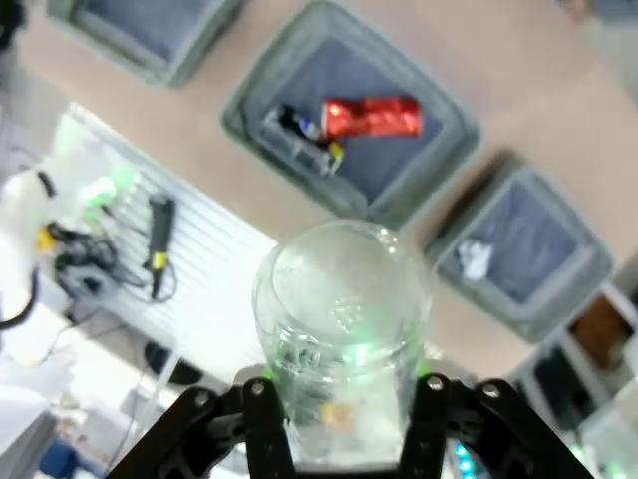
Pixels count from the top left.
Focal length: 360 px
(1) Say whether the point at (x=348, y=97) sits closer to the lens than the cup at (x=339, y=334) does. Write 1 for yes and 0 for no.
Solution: 0
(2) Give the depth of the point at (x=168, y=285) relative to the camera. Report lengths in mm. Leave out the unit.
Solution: 813
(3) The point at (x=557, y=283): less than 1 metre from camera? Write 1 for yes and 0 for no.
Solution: 1
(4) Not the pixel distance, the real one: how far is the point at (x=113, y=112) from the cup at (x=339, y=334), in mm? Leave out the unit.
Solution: 585
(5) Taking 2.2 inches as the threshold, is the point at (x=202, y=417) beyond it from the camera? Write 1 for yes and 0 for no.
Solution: 1
